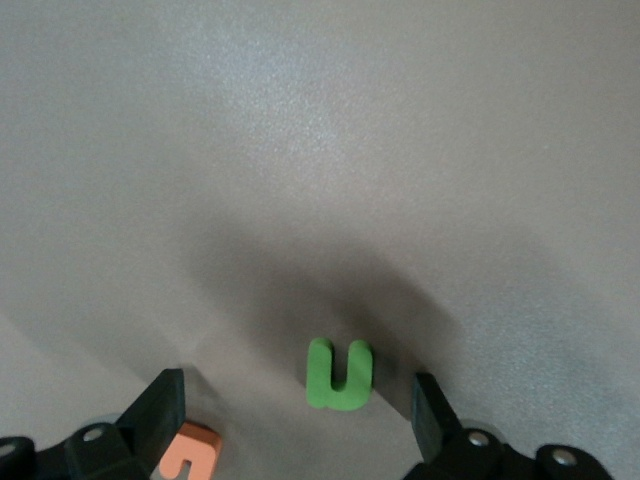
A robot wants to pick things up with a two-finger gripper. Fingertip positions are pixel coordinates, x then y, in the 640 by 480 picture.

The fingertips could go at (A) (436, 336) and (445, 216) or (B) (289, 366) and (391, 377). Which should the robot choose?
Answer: B

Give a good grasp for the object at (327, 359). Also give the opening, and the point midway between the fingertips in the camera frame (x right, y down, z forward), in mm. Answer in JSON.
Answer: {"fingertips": [[279, 366], [402, 375]], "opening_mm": 46, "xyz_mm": [6, 47, 144]}

